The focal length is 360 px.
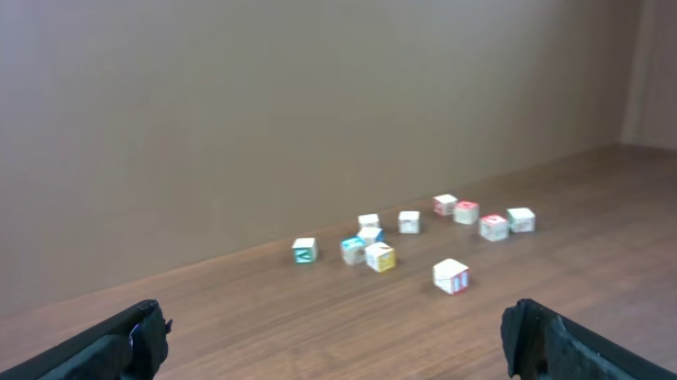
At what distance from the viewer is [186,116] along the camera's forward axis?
54.8 centimetres

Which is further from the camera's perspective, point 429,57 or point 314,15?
point 429,57

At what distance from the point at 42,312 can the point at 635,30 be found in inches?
51.07

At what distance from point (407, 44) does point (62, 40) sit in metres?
0.519

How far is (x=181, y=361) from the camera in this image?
404 millimetres

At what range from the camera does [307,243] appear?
1.861 ft

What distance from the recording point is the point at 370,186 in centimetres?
69.3

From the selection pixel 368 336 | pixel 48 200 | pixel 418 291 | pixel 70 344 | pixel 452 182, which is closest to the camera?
pixel 70 344

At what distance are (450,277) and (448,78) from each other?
411 mm

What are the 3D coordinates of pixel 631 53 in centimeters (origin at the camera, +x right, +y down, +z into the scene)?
(68.8, -32.2, 82.8)

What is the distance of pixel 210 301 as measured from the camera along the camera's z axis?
506mm

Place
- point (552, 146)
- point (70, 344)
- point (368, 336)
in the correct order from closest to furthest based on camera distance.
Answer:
point (70, 344) → point (368, 336) → point (552, 146)

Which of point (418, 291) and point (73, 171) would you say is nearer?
point (418, 291)

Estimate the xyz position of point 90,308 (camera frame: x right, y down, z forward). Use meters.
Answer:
(-0.373, 0.178, 0.531)

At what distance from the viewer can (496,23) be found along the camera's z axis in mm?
684

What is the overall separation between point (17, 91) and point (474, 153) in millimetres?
770

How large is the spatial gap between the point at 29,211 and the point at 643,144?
4.141 feet

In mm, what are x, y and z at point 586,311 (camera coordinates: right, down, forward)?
(274, 134, 388)

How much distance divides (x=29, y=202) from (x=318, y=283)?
43.3cm

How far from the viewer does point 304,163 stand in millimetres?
634

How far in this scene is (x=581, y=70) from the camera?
793 millimetres

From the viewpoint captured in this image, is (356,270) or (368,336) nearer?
(368,336)

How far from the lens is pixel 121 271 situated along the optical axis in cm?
58.1
